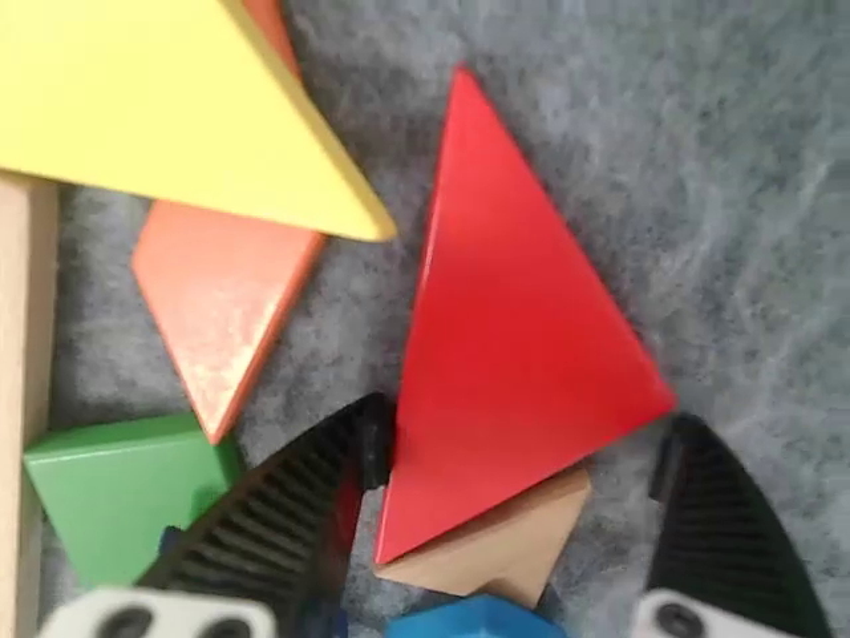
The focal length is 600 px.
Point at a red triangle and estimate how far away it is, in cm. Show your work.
Position in the image: (518, 332)
Edge pixels: (414, 315), (649, 355)
Size in pixels = sqrt((649 - 414)^2 + (355 - 315)^2) = 238 px
True size: about 4.1 cm
Distance from the camera = focal length * true size / size in pixels = 600 * 4.1 / 238 = 10.3 cm
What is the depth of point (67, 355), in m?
0.116
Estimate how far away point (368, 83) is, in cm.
9.5
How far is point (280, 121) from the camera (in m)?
0.079
